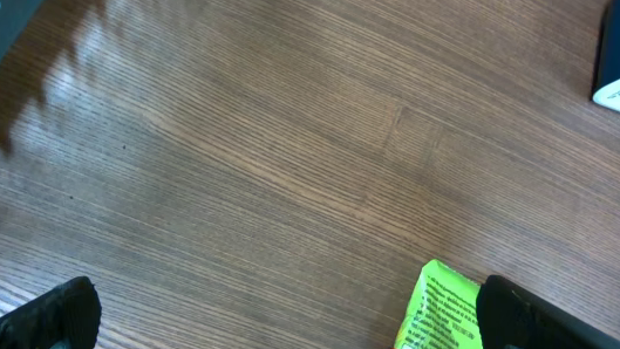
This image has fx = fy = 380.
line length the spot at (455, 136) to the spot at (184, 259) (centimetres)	22.0
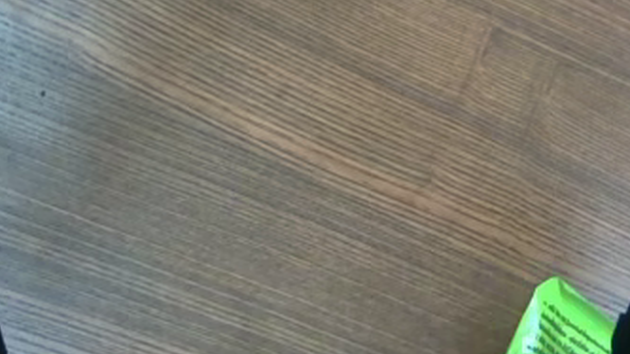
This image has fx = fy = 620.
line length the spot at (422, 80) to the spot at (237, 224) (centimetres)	10.5
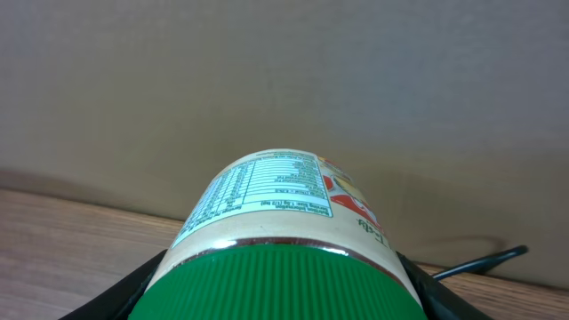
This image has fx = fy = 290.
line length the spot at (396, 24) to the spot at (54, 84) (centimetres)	25.6
